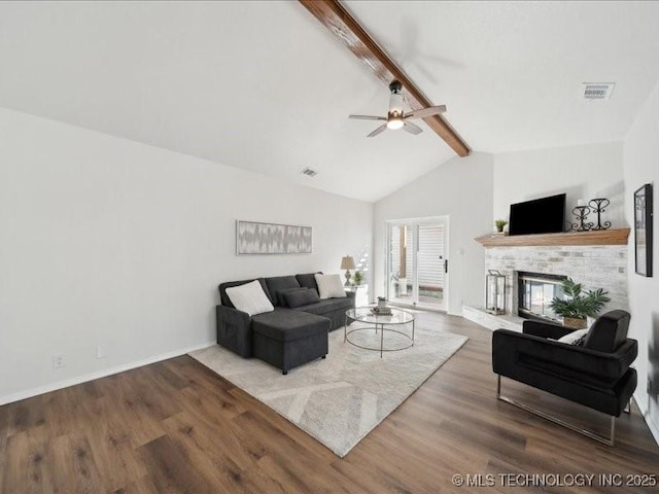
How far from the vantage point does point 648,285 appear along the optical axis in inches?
96.0

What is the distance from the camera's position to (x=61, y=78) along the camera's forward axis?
2328mm

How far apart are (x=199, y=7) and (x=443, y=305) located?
5.99 metres

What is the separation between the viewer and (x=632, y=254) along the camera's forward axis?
118 inches

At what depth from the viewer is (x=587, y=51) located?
6.93 feet

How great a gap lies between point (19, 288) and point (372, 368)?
137 inches

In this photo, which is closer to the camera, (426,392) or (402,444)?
(402,444)

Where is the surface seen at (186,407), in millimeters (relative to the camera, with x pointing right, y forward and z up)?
(-1227, 2426, -1378)

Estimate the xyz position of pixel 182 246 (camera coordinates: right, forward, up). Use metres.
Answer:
(-1.89, 3.62, 0.01)

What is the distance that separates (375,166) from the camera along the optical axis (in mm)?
5223

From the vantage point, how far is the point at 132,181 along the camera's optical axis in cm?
320

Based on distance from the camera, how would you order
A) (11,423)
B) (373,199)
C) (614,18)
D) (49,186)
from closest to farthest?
(614,18) < (11,423) < (49,186) < (373,199)

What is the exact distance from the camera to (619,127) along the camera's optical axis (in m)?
3.20

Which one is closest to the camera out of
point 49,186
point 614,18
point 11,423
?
point 614,18

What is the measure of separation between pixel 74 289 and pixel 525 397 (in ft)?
14.7

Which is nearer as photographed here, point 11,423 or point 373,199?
point 11,423

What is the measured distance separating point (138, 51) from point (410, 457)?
3.62 metres

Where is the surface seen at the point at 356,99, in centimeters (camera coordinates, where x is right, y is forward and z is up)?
(33, 343, 180)

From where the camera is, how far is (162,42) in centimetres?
222

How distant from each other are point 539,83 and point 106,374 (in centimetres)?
523

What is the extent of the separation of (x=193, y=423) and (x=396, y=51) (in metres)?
3.71

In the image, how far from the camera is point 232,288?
148 inches

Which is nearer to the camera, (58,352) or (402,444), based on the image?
(402,444)
